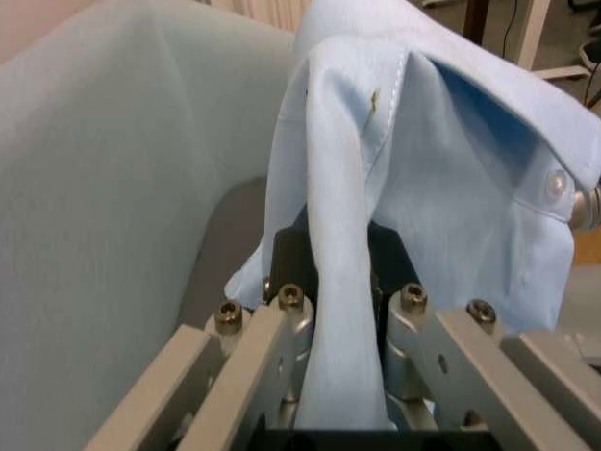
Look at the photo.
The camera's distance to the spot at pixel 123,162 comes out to five hundred thirty-one millimetres.
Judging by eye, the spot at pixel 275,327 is seventy-nine millimetres from the camera.
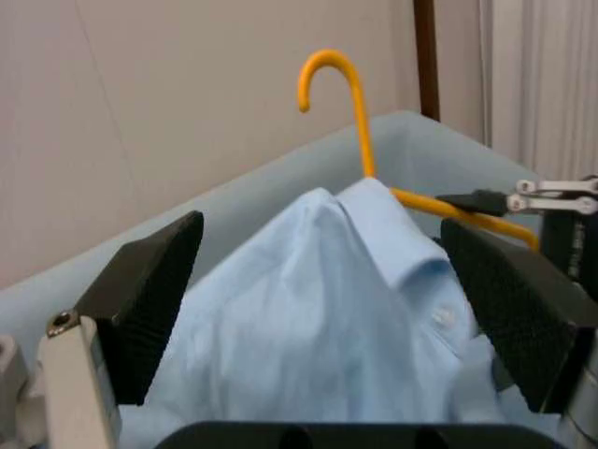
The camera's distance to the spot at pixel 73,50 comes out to five hundred sixty-four millimetres.
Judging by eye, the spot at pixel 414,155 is seven hundred nineteen millimetres from the camera.
